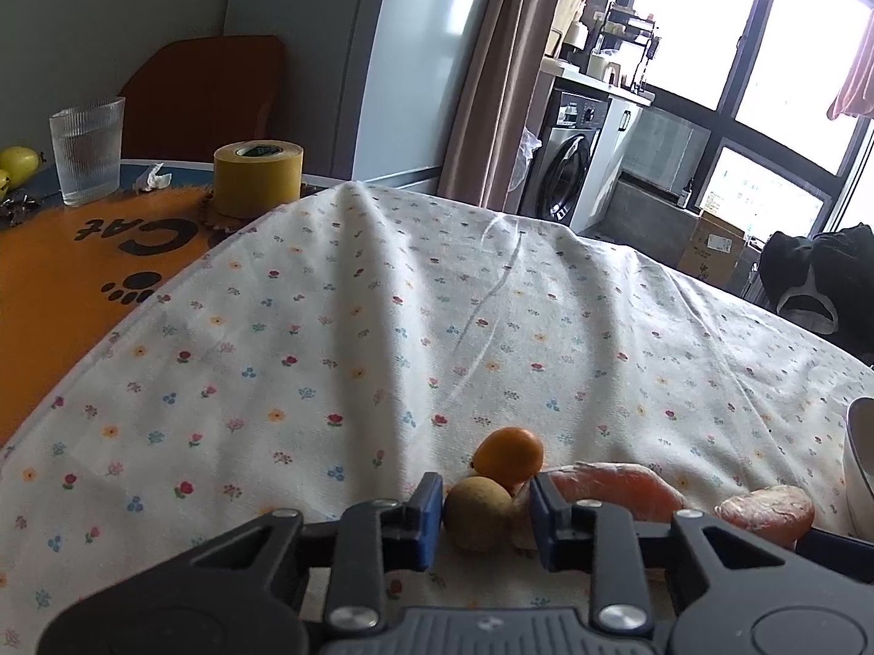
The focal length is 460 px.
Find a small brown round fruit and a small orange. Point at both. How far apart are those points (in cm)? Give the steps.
Small brown round fruit: at (477, 513), depth: about 15.5 cm
Small orange: at (509, 452), depth: about 18.2 cm
Gap in the image plane: about 2.1 cm
Depth gap = 18.2 - 15.5 = 2.7 cm
Distance = sqrt(gap in the image plane^2 + depth gap^2) = sqrt(2.1^2 + 2.7^2) = 3.4 cm
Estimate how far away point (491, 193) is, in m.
1.207
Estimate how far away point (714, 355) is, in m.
0.323
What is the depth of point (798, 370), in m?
0.360
